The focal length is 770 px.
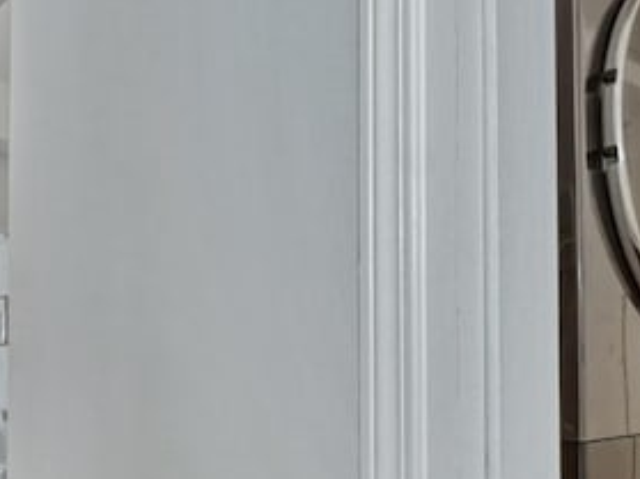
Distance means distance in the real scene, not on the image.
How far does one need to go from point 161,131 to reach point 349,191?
385 millimetres

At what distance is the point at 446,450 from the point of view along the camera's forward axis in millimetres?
608

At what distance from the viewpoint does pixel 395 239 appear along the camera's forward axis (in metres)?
0.62

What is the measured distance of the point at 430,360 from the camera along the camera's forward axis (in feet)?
2.01

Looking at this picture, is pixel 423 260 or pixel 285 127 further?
pixel 285 127

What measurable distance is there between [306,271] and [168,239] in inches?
11.1

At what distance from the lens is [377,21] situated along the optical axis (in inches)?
26.1

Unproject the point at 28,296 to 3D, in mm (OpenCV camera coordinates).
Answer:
(-454, 98, 1280)

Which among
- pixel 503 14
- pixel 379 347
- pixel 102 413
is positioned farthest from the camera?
pixel 102 413

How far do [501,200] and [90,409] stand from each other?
25.8 inches

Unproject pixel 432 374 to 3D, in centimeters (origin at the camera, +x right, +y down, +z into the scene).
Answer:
(9, 11, 61)

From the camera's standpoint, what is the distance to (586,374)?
2.63 ft

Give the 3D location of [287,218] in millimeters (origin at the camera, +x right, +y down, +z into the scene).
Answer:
(-28, -17, 742)

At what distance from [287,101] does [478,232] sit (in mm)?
223

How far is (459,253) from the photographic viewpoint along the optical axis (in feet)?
2.15

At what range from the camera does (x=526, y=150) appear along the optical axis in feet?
2.39

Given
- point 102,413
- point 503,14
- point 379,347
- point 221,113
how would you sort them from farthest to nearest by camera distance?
1. point 102,413
2. point 221,113
3. point 503,14
4. point 379,347

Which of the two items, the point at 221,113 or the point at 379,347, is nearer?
the point at 379,347

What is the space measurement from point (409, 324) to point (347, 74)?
225mm

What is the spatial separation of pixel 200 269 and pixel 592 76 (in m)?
0.49

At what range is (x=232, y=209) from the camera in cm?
83

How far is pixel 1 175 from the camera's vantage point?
217 inches

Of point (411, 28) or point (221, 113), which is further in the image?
point (221, 113)
